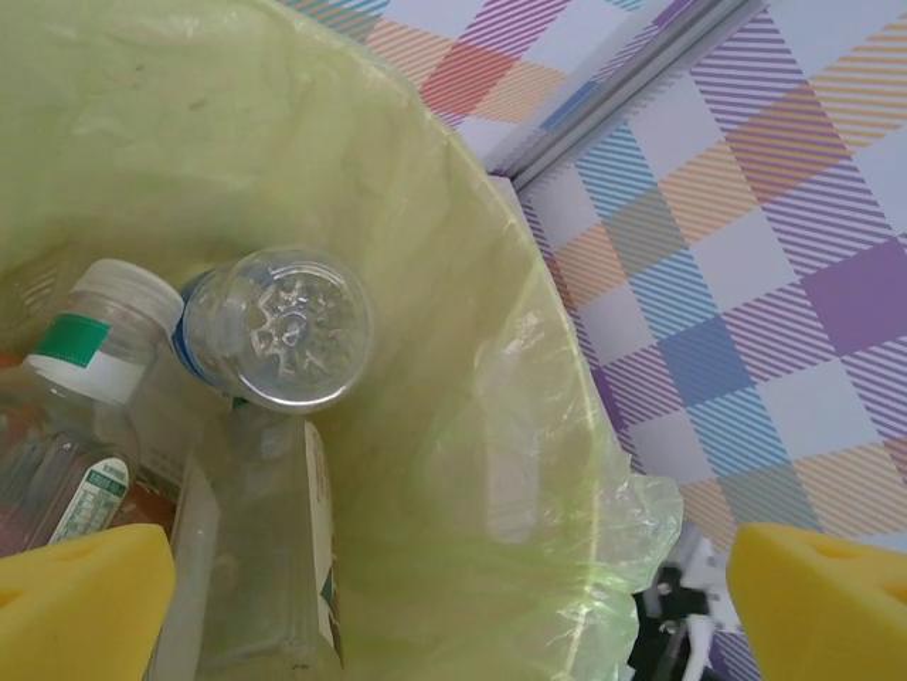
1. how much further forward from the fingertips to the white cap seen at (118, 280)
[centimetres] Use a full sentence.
The approach-axis offset between the TCP and the white cap seen at (118, 280) is 14.4 centimetres.
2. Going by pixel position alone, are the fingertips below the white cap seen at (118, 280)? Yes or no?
Yes.
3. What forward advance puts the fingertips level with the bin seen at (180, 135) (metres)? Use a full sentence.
Looking down the gripper's axis, the fingertips are behind the bin seen at (180, 135) by 0.178 metres.
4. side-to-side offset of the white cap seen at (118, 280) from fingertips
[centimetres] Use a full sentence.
The arm's lateral step to align the jaws with the white cap seen at (118, 280) is 13.3 centimetres left.
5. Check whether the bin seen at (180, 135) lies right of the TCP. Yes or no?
no
